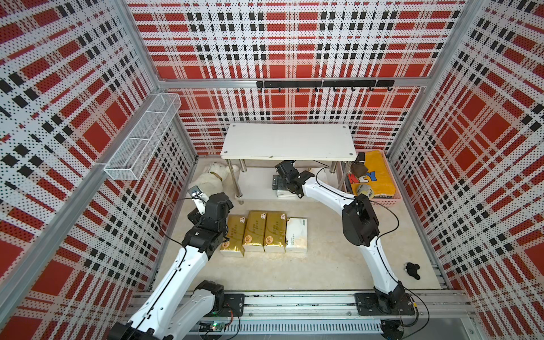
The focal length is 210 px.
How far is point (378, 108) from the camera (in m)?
1.050
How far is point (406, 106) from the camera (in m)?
1.031
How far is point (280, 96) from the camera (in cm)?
98.8
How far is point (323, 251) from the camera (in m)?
0.882
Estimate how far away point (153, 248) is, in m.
0.900
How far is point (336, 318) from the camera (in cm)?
72.7
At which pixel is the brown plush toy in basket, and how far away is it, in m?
(358, 168), 1.047 m
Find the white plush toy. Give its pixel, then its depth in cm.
(210, 182), 99.4 cm
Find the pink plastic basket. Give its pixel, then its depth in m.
(372, 174), 1.050 m
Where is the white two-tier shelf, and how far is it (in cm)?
(323, 157), 75.1 cm
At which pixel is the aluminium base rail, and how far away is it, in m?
(329, 315), 0.738 m
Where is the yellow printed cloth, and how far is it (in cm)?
(378, 176), 104.1 cm
